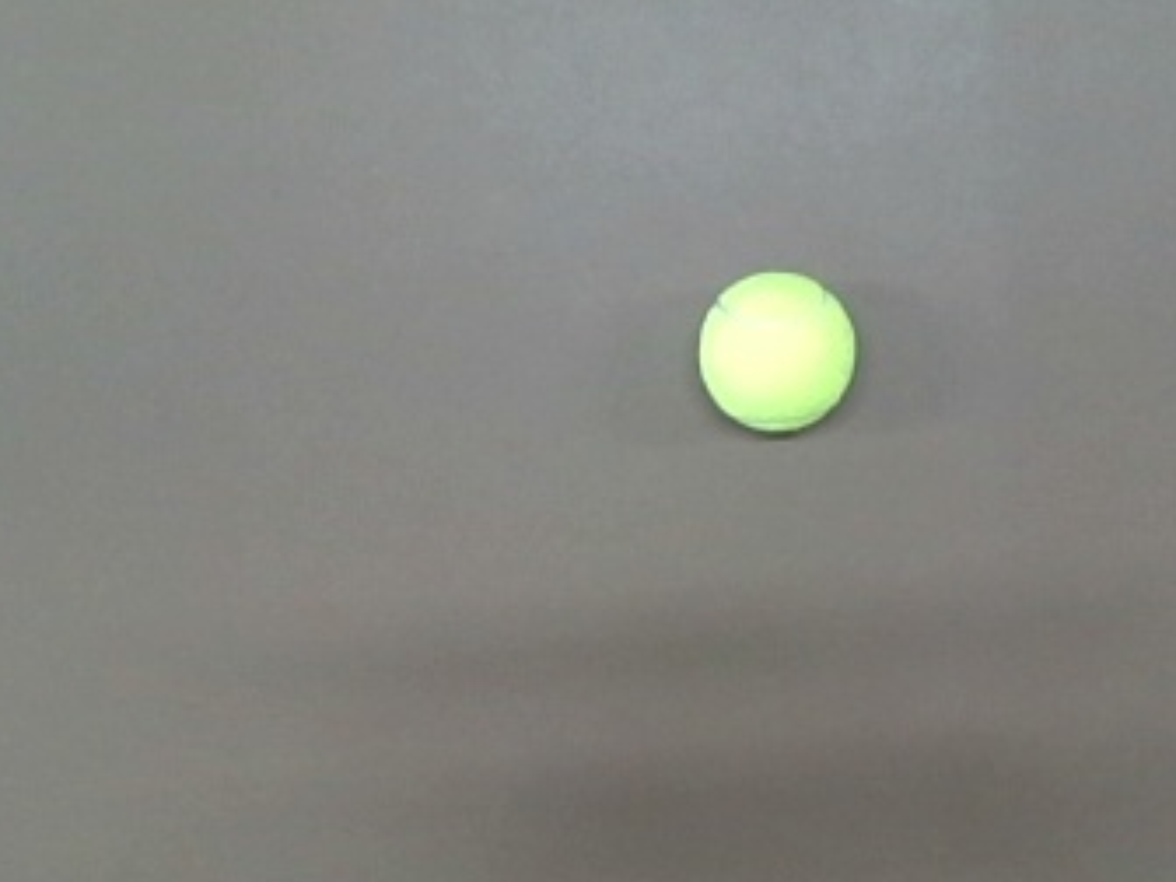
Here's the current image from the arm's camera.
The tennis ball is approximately 6 cm in width.
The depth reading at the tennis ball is 56 cm.
